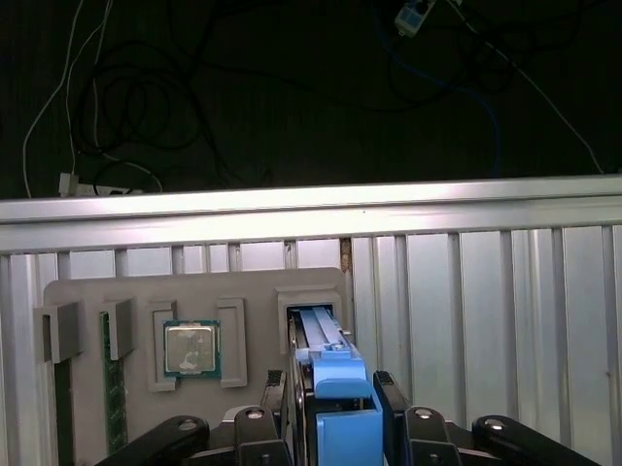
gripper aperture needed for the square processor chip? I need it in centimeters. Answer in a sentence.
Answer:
The width across the square processor chip works out to 3.6 cm.
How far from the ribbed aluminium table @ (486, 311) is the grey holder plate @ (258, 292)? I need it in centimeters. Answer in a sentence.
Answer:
The distance from the grey holder plate to the ribbed aluminium table is 16.8 cm.
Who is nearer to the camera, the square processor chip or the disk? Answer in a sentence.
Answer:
Of the square processor chip and the disk, the one in front from the camera's view is the disk.
